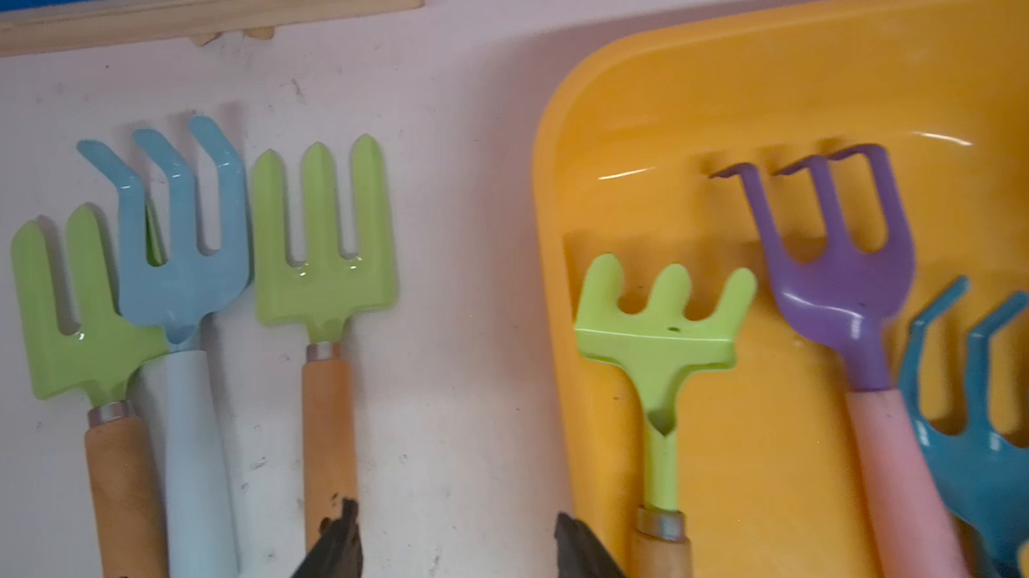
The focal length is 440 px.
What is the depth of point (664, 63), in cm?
16.6
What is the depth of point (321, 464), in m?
0.184
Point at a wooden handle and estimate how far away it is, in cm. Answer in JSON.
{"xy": [129, 522], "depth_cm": 18.4}
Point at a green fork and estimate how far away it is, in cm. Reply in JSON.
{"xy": [315, 293], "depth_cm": 21.5}
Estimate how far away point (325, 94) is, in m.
0.238
